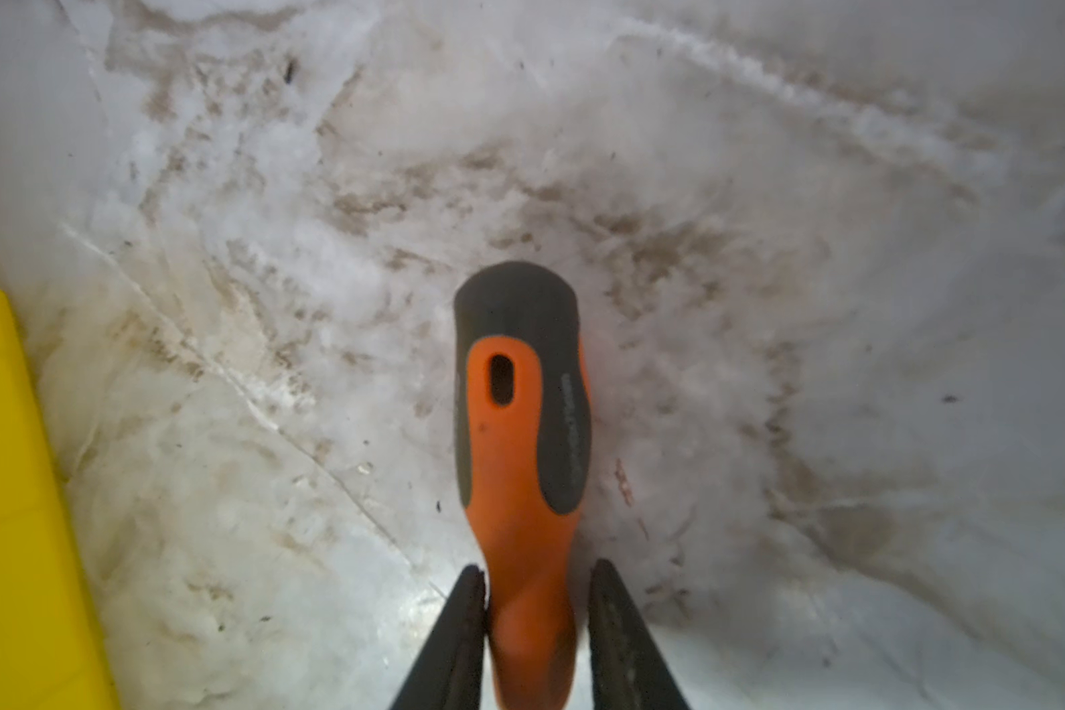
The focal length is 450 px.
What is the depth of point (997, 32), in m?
0.07
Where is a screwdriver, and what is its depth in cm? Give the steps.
Pixel: (523, 423)
Edge pixels: (460, 495), (582, 494)
Span in the image = √((582 − 460)² + (495 − 494)²) = 122 px
True span ≈ 2.1 cm
Distance from the camera = focal length × true span / span in the image = 450 × 2.1 / 122 = 7.7 cm
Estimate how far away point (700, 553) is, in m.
0.09
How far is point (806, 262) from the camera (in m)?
0.08
